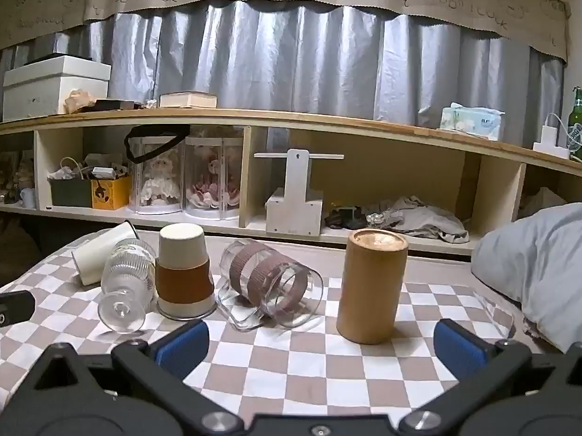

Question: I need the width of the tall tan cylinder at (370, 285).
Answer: Approx. 0.067 metres

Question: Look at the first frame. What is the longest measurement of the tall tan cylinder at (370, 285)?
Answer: Approx. 0.135 metres

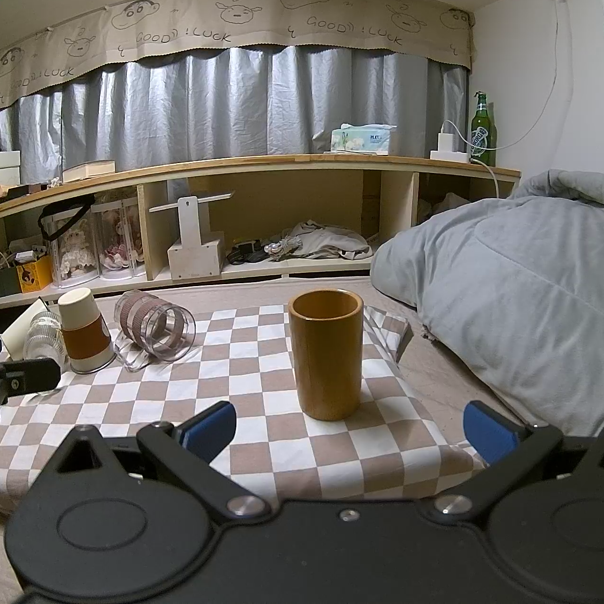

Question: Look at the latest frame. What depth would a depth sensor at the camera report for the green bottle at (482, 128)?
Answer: Approx. 0.966 metres

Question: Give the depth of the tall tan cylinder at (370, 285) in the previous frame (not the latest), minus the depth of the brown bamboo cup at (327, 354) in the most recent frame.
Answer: 0.050 metres

